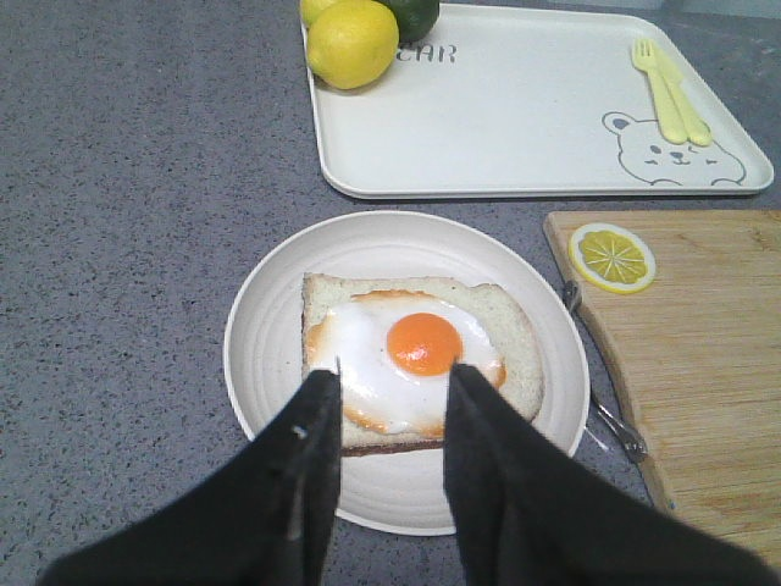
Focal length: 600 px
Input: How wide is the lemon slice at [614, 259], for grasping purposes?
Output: approximately 5.8 centimeters
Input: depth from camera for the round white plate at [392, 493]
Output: approximately 29.8 centimeters
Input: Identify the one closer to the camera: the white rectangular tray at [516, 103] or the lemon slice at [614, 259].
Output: the lemon slice
